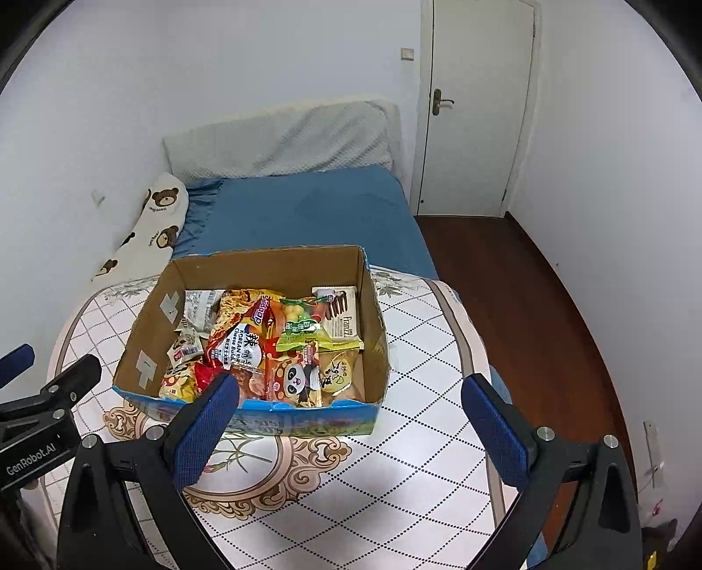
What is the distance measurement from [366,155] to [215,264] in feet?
4.705

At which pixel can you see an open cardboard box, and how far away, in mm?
(373,320), 340 mm

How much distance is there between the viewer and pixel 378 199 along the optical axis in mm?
1324

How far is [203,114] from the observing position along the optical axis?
1.219 metres

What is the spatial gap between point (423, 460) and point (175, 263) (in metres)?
0.483

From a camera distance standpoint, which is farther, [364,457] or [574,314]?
[574,314]

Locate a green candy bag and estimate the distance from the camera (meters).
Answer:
[301,327], 0.355 meters

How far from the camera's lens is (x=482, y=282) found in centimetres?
151.1

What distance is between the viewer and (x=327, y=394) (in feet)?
0.997

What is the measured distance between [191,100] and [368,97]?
3.604ft

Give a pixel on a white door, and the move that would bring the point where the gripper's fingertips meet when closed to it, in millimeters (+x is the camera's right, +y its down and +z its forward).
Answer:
[478, 105], offset (846, -1283, 1167)

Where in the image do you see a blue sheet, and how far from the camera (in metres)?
(307,211), 1.266 metres

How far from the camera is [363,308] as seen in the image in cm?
40.3

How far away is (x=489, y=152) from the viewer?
1.562m

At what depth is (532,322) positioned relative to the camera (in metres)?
1.314

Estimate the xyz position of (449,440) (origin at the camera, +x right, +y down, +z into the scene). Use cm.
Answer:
(13.4, 19.3, 30.8)

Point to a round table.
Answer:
(430,421)

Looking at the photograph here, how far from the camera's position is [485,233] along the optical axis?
1827 millimetres

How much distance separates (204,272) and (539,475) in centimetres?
47.8

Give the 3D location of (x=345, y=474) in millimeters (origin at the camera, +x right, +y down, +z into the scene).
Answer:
(-4, 220, 284)

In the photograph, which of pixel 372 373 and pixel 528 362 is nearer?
pixel 372 373

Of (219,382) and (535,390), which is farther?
(535,390)
